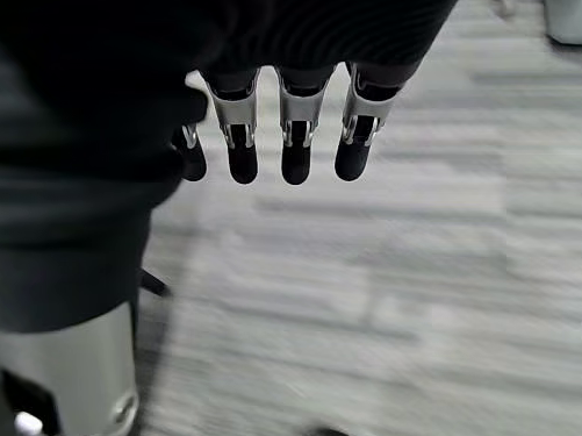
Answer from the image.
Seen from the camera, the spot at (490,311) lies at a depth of 571 mm.
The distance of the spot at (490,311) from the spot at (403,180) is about 262 mm.
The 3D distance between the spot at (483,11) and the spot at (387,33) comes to 945 mm.
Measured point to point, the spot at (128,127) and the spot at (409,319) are 591 mm apart.
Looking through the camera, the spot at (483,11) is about 856 mm away.
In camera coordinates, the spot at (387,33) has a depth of 87 mm.
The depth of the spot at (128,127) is 55 mm.
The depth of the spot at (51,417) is 62 mm.
